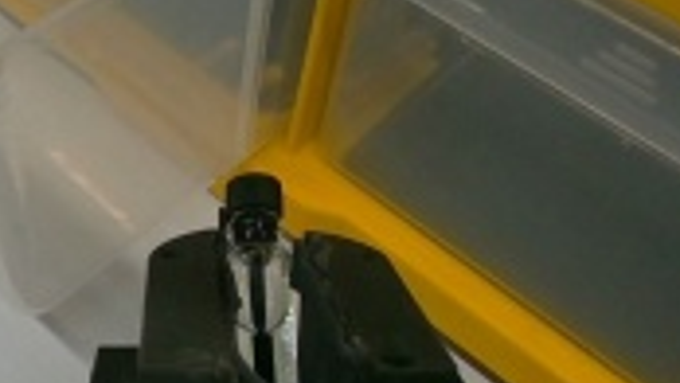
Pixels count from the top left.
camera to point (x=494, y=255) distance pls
Around 20.1 cm.

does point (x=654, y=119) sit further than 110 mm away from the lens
Yes.

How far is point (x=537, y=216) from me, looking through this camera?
Around 18.6 cm.

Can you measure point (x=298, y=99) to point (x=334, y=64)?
Around 1.4 cm.

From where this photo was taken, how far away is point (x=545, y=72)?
Around 15.1 cm.

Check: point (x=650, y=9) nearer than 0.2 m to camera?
Yes.

